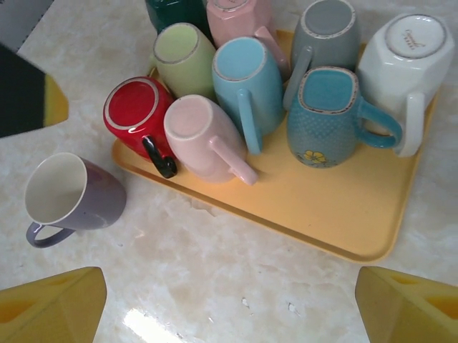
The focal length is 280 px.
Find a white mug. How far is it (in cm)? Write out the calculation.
Position in the image: (406, 60)
Edge pixels: (358, 65), (434, 93)
Apparent size = √((434 - 358)² + (93 - 65)²) = 81 px
Real size ≈ 7.3 cm
Depth = focal length · real size / apparent size = 280 · 7.3 / 81 = 25.2 cm
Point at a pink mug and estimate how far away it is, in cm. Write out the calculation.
Position in the image: (204, 138)
Edge pixels: (181, 162), (236, 129)
Apparent size = √((236 - 181)² + (162 - 129)²) = 64 px
Real size ≈ 6.9 cm
Depth = focal length · real size / apparent size = 280 · 6.9 / 64 = 30.2 cm
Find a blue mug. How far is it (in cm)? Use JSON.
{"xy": [328, 111], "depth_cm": 24.7}
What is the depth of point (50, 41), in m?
0.544
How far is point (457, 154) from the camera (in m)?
0.307
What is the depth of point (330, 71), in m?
0.258
